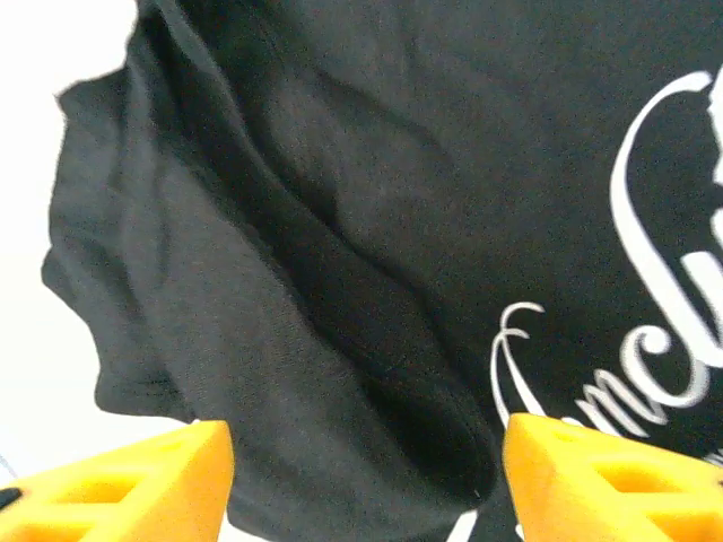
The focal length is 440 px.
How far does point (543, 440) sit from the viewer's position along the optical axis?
0.076m

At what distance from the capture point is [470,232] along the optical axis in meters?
0.136

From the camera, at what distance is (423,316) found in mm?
142

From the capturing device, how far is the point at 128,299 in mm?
180

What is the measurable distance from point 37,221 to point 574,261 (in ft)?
0.921

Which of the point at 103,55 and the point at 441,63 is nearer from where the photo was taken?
the point at 441,63

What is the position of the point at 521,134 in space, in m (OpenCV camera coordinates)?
(0.045, -0.039, 0.126)

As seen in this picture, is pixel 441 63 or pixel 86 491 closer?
pixel 86 491

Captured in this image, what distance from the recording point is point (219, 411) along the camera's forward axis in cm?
13.5

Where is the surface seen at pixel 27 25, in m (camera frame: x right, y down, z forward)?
(-0.192, -0.141, 0.250)

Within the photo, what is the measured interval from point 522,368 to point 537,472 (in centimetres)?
5.9

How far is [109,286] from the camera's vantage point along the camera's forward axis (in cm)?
18.0

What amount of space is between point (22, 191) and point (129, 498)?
0.270 meters

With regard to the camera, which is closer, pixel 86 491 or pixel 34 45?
pixel 86 491

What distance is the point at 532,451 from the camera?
0.079m

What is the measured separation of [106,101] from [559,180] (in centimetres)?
15.1

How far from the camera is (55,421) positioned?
252 millimetres
